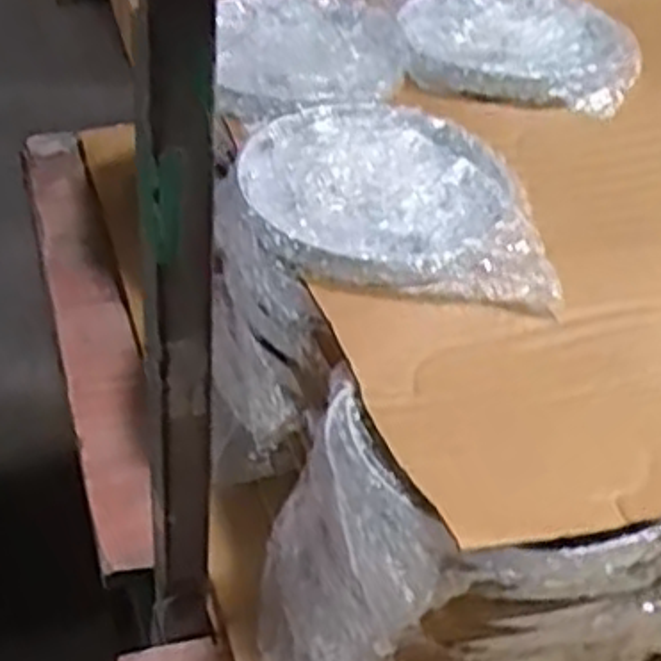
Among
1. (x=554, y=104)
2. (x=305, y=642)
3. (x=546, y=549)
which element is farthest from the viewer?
(x=554, y=104)

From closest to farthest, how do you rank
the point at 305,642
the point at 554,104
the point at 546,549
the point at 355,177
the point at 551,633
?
the point at 546,549, the point at 551,633, the point at 305,642, the point at 355,177, the point at 554,104

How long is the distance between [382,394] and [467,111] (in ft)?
0.753

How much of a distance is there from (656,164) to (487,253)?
161 mm

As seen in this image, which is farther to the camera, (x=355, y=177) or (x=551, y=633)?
(x=355, y=177)

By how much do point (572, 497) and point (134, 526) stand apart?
9.56 inches

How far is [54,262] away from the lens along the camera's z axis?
0.697m

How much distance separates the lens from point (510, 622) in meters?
0.411

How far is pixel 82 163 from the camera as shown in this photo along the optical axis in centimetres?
75.9

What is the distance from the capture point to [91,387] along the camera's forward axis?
0.618 meters

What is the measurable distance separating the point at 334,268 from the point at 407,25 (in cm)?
23.3

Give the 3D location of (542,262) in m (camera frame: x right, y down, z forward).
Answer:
(0.097, -0.031, 0.482)

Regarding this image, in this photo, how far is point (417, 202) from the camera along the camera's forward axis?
51.5 cm

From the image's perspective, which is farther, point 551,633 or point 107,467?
point 107,467

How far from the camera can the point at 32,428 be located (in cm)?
123.3

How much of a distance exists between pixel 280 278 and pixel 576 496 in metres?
0.167

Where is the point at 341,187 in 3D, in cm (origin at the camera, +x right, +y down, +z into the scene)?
(0.5, -7.0, 51.6)

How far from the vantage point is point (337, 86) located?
0.583 meters

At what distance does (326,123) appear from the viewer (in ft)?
1.802

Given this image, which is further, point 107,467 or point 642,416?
point 107,467

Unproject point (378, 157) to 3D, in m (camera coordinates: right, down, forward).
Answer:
(0.025, -0.089, 0.541)

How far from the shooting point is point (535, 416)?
1.418 feet

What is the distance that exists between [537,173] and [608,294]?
107mm
